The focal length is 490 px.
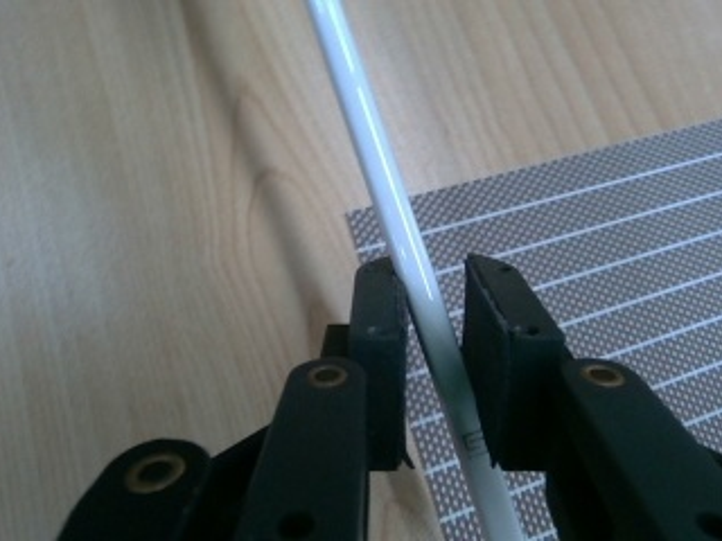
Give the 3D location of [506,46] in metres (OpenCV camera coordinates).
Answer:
(0.050, -0.077, 0.165)

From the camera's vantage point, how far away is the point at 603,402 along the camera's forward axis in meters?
0.063

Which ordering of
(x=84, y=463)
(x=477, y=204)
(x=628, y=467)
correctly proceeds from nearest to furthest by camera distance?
(x=628, y=467), (x=84, y=463), (x=477, y=204)

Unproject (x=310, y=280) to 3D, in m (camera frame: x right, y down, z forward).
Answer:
(-0.014, 0.003, 0.141)

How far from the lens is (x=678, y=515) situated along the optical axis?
4.5cm

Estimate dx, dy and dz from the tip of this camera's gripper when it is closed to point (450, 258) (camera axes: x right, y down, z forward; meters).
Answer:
(0.011, -0.012, 0.033)

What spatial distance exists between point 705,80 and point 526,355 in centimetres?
15.9

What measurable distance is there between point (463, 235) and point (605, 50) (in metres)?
0.089

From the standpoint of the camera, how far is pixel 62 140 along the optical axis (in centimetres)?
14.6

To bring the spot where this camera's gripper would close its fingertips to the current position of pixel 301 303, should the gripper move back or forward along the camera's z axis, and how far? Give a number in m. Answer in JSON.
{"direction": "forward", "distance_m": 0.027}

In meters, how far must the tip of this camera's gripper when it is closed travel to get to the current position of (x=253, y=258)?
0.056

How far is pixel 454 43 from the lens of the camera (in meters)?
0.163

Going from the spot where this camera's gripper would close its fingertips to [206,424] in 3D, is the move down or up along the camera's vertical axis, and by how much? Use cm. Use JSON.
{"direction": "down", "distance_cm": 3.2}

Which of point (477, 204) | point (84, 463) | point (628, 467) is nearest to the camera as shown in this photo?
point (628, 467)

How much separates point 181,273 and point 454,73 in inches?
4.21

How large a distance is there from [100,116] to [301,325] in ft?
0.284

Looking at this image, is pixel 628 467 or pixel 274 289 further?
pixel 274 289

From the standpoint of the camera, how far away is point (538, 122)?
0.158 m

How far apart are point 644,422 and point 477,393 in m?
0.032

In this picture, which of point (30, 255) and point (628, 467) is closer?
point (628, 467)

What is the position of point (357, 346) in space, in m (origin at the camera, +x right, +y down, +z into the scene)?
(0.000, 0.012, 0.076)

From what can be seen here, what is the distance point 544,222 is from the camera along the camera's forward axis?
5.88 inches

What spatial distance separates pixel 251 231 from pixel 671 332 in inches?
5.11

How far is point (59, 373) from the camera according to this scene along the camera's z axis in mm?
130

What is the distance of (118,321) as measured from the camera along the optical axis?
5.30 inches

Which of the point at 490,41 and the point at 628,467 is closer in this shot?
the point at 628,467

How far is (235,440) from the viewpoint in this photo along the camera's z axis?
129 millimetres
